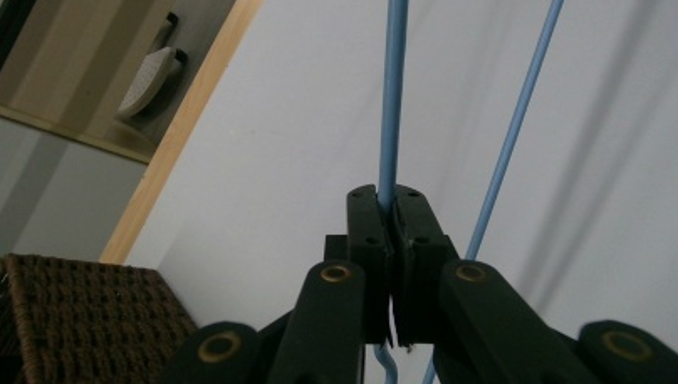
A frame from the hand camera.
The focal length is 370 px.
Tell me the distance from the camera to the spot at pixel column 571, row 109.
[1] 9 cm
[2] 19 cm
[3] 41 cm
[4] 4 cm
2
So how far is the spot at pixel column 36, row 49 from the spot at pixel column 363, row 230?
[1] 137 cm
[2] 291 cm
1
Is the spot at pixel column 626, row 14 farther from the camera than the spot at pixel column 36, row 49, or is it the other way around?
[1] the spot at pixel column 626, row 14
[2] the spot at pixel column 36, row 49
2
How far away does the spot at pixel column 24, row 257 sit from the point where this was shot?
[1] 29 cm
[2] 54 cm
1
